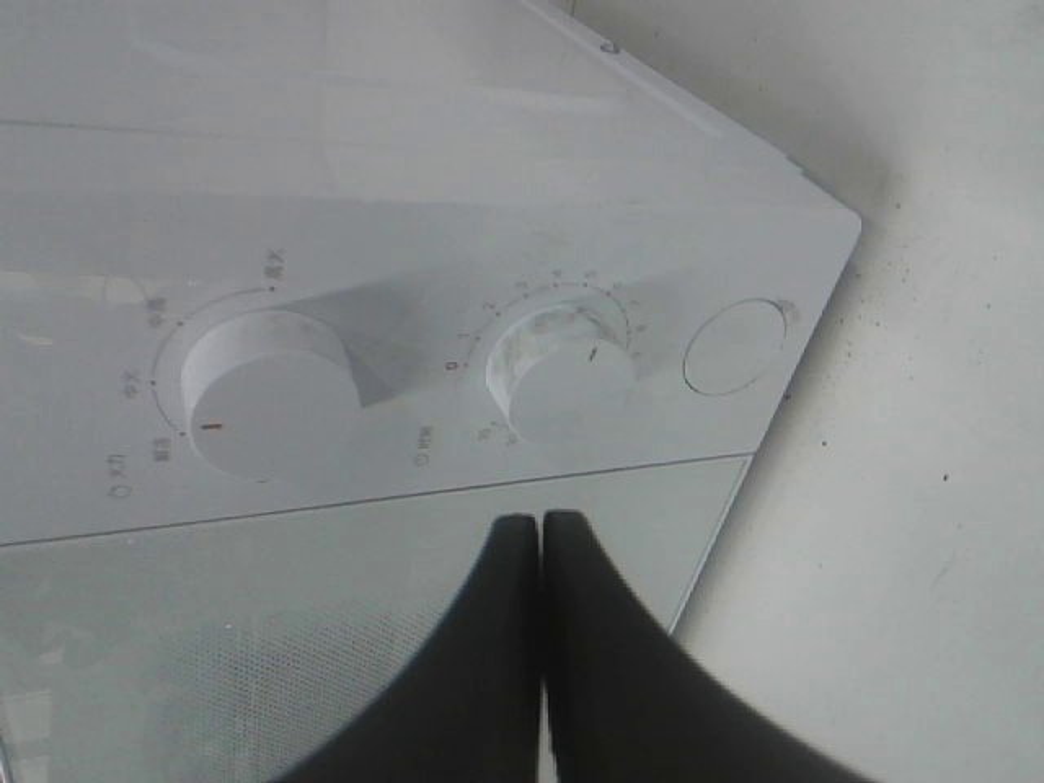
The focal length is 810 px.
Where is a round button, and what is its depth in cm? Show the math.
Pixel: (269, 395)
Edge pixels: (187, 413), (353, 380)
Size in the image = √((353 - 187)² + (413 - 380)²) = 169 px
Real size ≈ 3.4 cm
Distance = focal length · real size / size in the image = 810 · 3.4 / 169 = 16.3 cm
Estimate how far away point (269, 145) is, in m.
0.184
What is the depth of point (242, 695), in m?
0.251
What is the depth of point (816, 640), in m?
0.278
